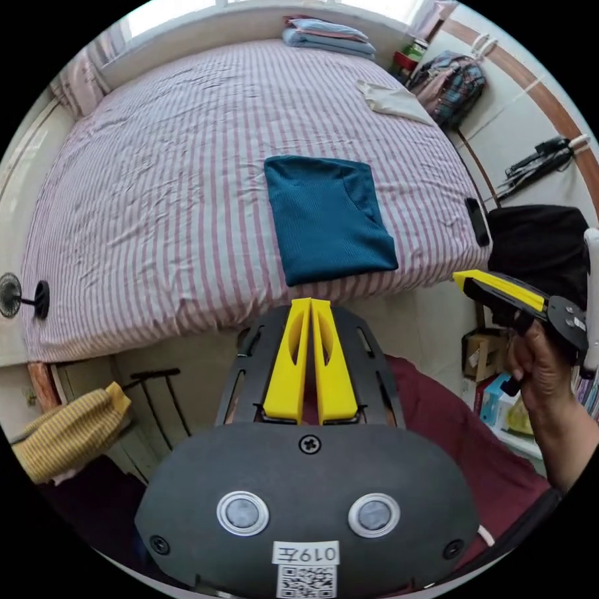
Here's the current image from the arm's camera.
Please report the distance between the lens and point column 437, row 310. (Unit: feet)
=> 4.0 feet
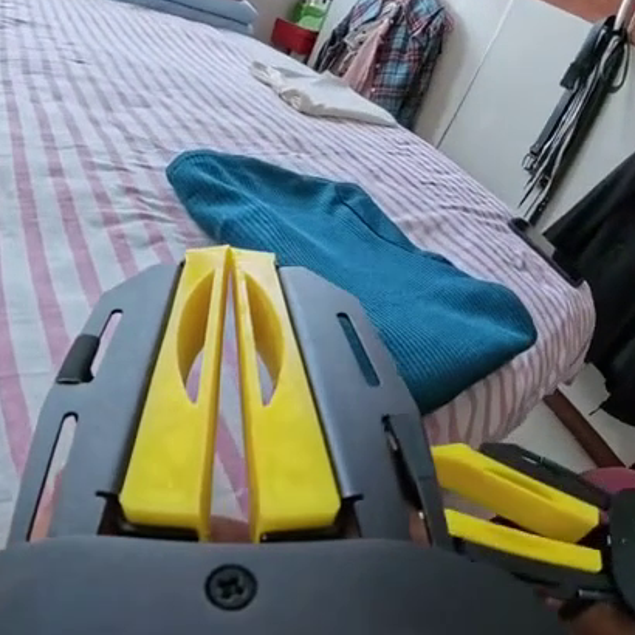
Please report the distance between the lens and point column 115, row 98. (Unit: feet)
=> 2.0 feet
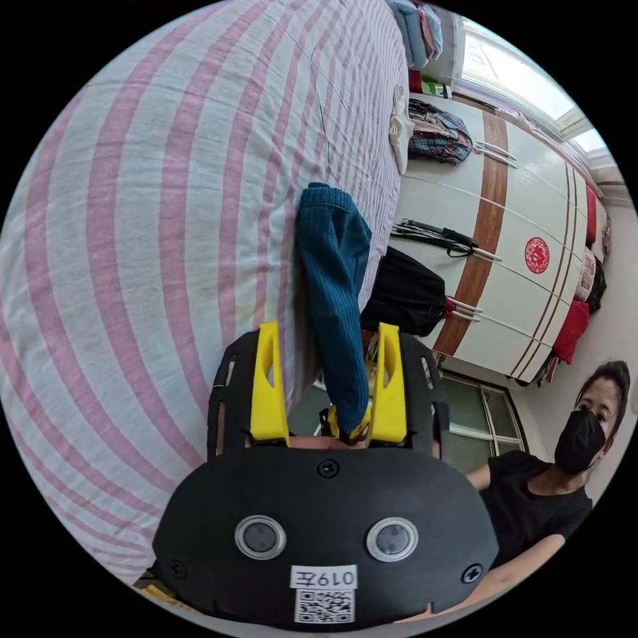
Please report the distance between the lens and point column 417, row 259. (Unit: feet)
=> 5.1 feet
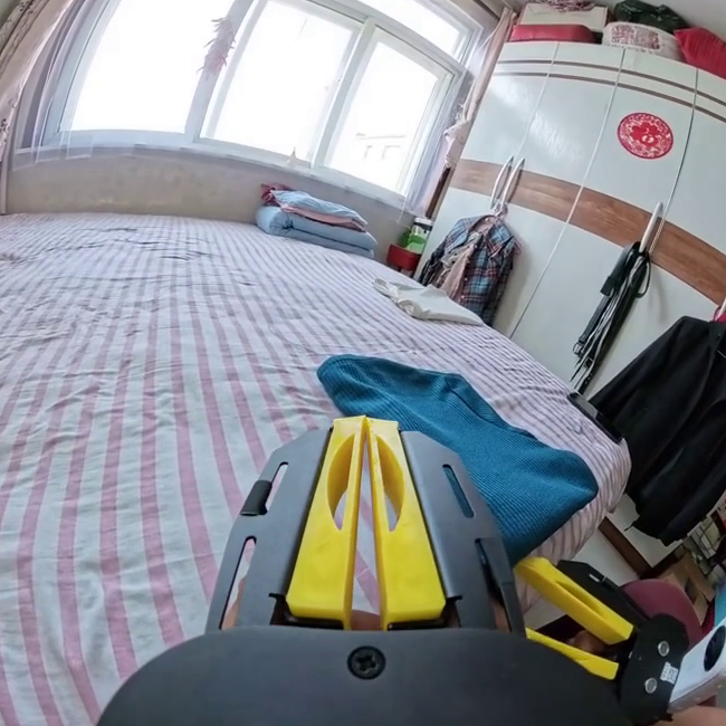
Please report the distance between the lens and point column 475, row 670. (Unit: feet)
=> 0.1 feet
